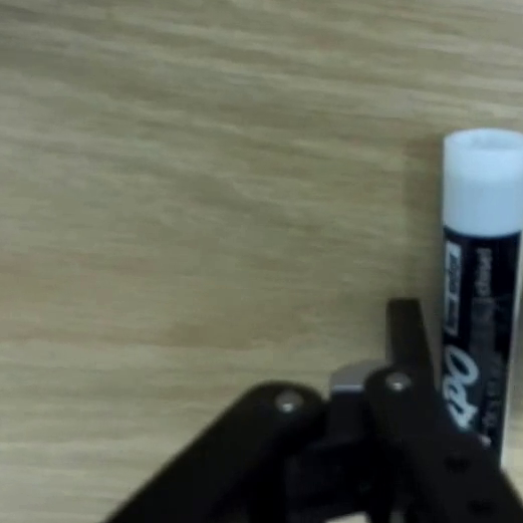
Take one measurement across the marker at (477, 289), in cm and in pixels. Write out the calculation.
Physical span ≈ 1.7 cm
Edges: (442, 286), (520, 293)
Span in the image = √((520 - 442)² + (293 - 286)²) = 78 px
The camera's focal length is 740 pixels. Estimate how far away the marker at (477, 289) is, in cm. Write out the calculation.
Distance = focal length × physical span / span in the image = 740 × 1.7 / 78 = 16.1 cm
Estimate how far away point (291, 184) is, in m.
0.159
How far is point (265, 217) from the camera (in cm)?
16.1
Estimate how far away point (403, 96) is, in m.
0.152
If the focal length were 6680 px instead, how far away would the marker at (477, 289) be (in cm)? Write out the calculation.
Distance = focal length × physical span / span in the image = 6680 × 1.7 / 78 = 145.6 cm
